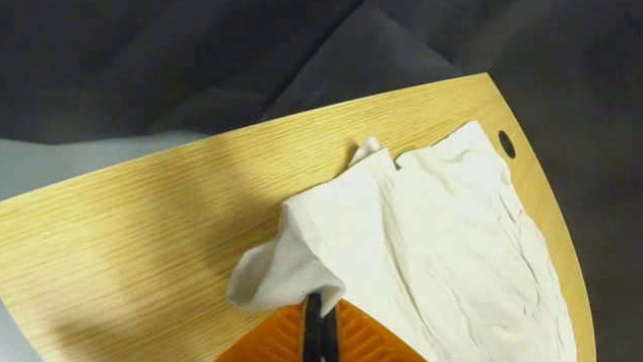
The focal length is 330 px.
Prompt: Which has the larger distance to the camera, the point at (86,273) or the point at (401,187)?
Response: The point at (401,187) is the farther one.

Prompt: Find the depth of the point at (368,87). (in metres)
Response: 0.675 meters, roughly.

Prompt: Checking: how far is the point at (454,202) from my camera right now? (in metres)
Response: The point at (454,202) sits about 0.337 meters away.

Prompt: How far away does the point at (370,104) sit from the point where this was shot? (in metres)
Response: I'd estimate 0.327 meters.

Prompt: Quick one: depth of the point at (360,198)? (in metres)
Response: The depth is 0.261 meters.

